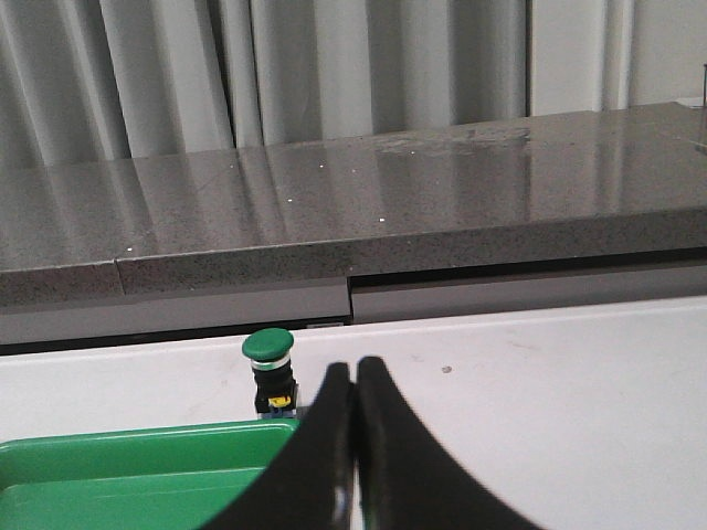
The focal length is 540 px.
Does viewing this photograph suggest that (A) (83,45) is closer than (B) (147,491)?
No

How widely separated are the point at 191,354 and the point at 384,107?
74.8 centimetres

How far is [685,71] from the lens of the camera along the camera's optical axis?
1.024 meters

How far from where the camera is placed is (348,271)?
0.538m

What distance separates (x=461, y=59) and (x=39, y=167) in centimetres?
89.5

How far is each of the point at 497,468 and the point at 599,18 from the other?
0.919m

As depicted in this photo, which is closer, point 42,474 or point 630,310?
point 42,474

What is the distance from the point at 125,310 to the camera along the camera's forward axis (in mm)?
574

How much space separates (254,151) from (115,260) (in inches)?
22.03

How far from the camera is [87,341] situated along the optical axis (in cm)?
59.1

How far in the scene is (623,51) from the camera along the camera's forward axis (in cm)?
100.4

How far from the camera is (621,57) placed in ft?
3.313

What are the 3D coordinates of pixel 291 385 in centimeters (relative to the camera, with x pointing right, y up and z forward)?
(-4.4, -10.0, 40.9)

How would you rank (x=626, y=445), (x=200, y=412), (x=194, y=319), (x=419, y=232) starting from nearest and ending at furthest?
(x=626, y=445)
(x=200, y=412)
(x=419, y=232)
(x=194, y=319)

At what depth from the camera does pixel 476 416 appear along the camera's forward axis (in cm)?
41.6

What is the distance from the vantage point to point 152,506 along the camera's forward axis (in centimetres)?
36.7

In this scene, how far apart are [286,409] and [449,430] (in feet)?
0.398

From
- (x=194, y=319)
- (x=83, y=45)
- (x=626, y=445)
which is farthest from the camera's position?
(x=83, y=45)

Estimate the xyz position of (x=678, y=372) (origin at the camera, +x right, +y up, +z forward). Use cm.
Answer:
(26.3, -9.6, 43.8)

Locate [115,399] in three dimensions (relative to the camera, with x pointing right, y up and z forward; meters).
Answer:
(-0.210, -0.132, 0.491)

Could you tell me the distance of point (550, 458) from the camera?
0.368m

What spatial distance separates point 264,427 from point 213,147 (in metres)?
0.858

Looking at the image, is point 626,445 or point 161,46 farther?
point 161,46
